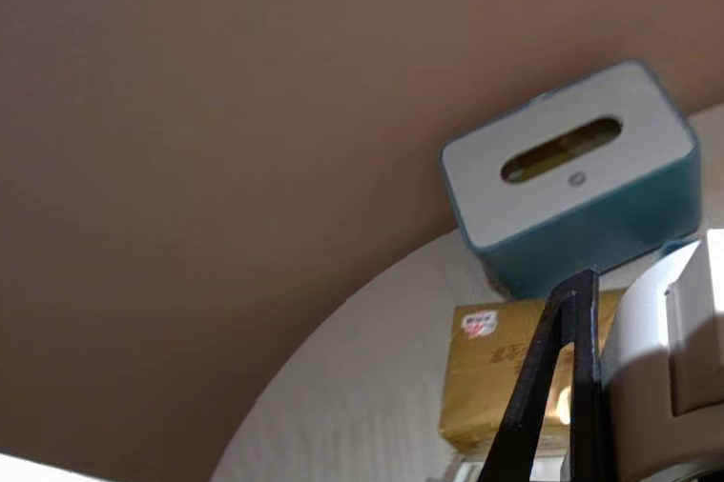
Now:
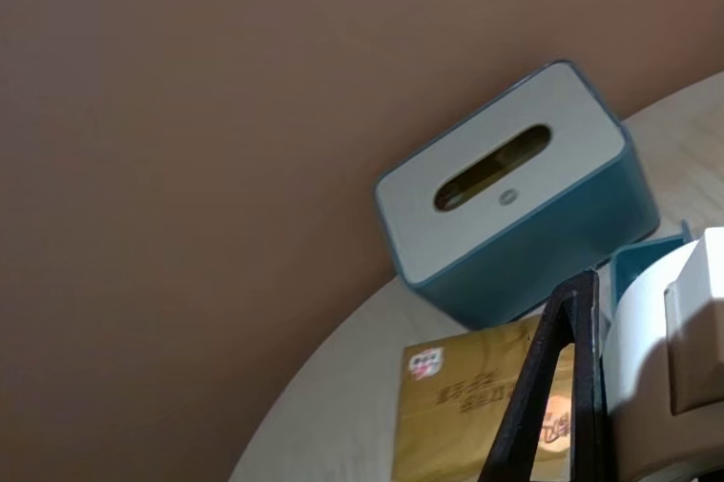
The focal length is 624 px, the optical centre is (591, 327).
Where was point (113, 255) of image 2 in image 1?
[183, 181]
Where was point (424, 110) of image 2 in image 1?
[498, 87]
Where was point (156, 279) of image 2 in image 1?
[217, 210]
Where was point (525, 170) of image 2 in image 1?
[593, 157]
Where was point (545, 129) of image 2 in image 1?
[613, 121]
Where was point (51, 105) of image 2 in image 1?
[167, 29]
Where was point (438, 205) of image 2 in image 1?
[503, 176]
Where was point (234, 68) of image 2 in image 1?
[341, 20]
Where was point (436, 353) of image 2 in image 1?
[490, 315]
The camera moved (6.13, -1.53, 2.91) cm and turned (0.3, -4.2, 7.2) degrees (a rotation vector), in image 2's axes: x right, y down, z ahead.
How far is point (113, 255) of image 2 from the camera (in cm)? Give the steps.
In image 1: (183, 181)
Lens distortion: small
With the camera's turn undone = (183, 181) rotated by (-0.3, 4.2, -7.2) degrees = (232, 238)
Parallax in x = 232 - 113 = 119 px
Pixels from centre = 232 - 591 = -359 px
Depth = (focal length * move right - pixels from centre * move ahead) / parallax = (624 * 6.13 - (-359) * 2.91) / 119 = (3825.12 - (-1044.69)) / 119 = 4869.81 / 119 = 40.9 cm
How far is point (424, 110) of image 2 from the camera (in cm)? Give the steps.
In image 1: (498, 87)
Lens distortion: small
With the camera's turn undone = (498, 87) rotated by (-0.3, 4.2, -7.2) degrees = (516, 104)
Parallax in x = 516 - 424 = 92 px
Pixels from centre = 516 - 591 = -75 px
Depth = (focal length * move right - pixels from centre * move ahead) / parallax = (624 * 6.13 - (-75) * 2.91) / 92 = (3825.12 - (-218.25)) / 92 = 4043.37 / 92 = 43.9 cm
